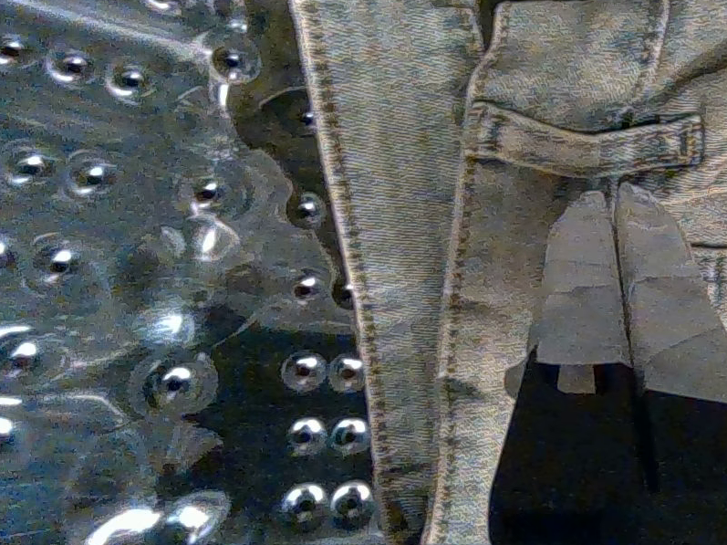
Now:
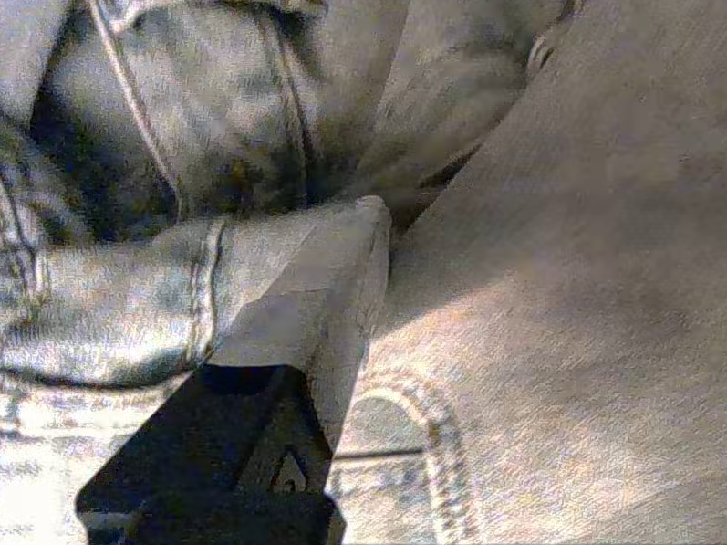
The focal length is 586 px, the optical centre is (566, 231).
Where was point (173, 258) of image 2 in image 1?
[627, 8]
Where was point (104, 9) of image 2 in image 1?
out of view
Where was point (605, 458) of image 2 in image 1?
out of view
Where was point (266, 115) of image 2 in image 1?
out of view
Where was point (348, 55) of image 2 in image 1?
out of view
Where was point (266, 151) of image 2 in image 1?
out of view
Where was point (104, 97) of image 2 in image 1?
out of view
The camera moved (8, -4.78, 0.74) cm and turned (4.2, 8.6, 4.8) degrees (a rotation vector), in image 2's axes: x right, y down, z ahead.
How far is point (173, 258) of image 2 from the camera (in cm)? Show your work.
Same point in image 1: (627, 8)
Lens distortion: small
With the camera's turn undone = (627, 8) rotated by (-4.2, -8.6, -4.8) degrees = (522, 56)
Parallax in x = 522 - 173 = 349 px
Pixels from centre = 522 - 566 = -44 px
Depth = (focal length * move right - pixels from centre * move ahead) / parallax = (586 * 8 - (-44) * 0.74) / 349 = (4688 - (-32.56)) / 349 = 4720.56 / 349 = 13.5 cm
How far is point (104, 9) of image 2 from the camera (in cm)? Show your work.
Same point in image 1: out of view, so can't triangulate
Depth: about 15.1 cm
